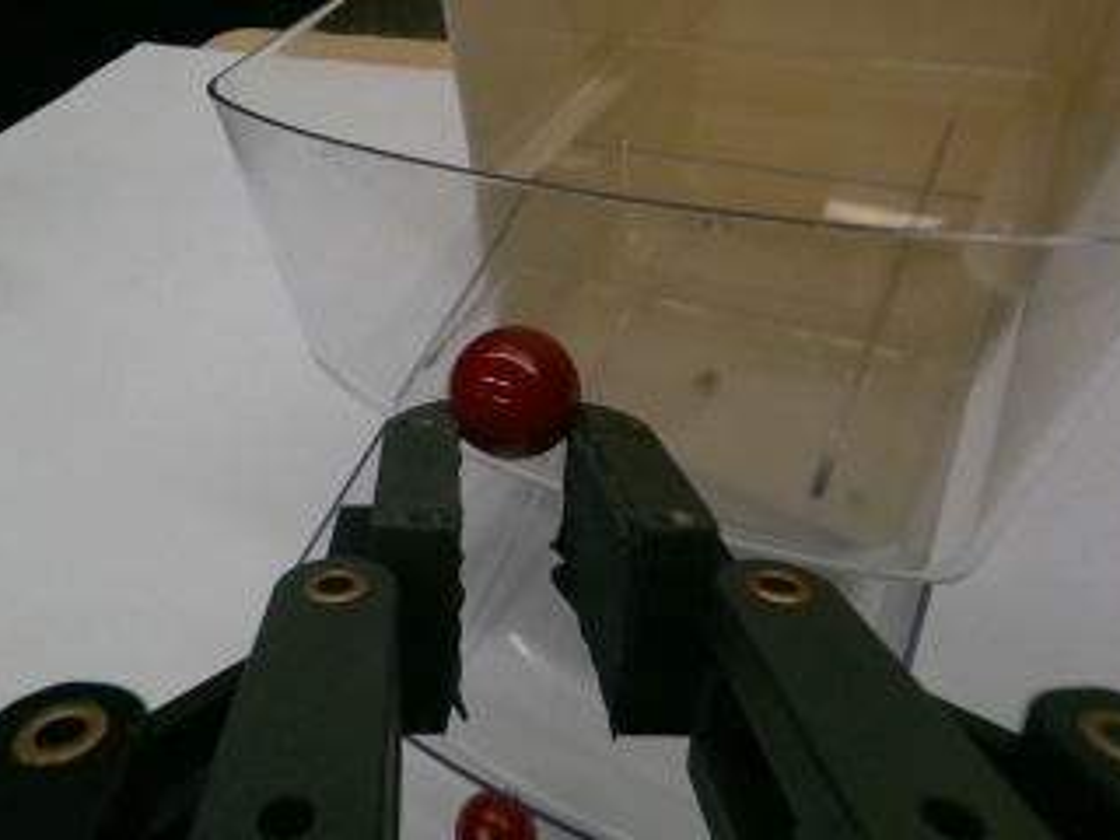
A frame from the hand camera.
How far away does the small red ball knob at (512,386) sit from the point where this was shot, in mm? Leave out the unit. 101
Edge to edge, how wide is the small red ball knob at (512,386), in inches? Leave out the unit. 0.7
